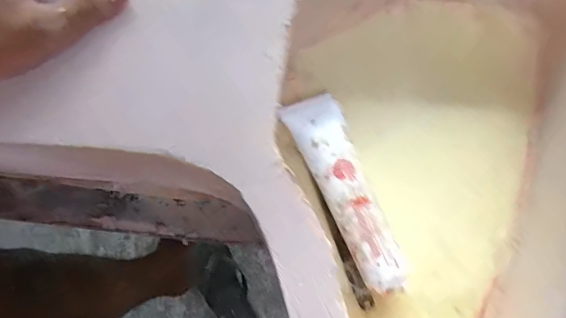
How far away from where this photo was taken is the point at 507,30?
0.40 meters

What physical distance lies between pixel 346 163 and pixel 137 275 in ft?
1.39

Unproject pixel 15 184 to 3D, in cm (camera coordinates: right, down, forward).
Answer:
(-25.7, 2.4, 42.4)

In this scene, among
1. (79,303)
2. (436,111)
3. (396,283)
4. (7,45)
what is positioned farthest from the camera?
(79,303)

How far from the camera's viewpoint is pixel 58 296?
1.848ft

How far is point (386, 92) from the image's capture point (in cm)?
41.5

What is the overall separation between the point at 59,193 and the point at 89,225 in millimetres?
43

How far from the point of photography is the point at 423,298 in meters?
0.35

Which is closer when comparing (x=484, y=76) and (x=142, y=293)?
(x=484, y=76)

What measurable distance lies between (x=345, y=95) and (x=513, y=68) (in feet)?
0.54

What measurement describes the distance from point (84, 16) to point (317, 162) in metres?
0.20

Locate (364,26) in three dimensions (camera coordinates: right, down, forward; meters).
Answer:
(0.076, -0.123, 0.410)

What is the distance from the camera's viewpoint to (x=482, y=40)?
0.41 meters

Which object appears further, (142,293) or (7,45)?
(142,293)

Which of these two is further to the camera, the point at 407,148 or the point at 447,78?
the point at 447,78

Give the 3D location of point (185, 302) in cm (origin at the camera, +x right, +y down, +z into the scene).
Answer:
(-24.0, 35.4, 108.7)

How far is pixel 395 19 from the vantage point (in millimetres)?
413

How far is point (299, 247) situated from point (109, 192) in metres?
0.23

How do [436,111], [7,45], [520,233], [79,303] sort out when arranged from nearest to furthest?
[7,45]
[520,233]
[436,111]
[79,303]

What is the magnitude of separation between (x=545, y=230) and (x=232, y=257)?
0.83 metres

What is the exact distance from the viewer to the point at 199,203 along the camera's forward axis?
0.41m

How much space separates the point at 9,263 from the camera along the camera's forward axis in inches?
20.05

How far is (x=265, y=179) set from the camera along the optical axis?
0.941ft
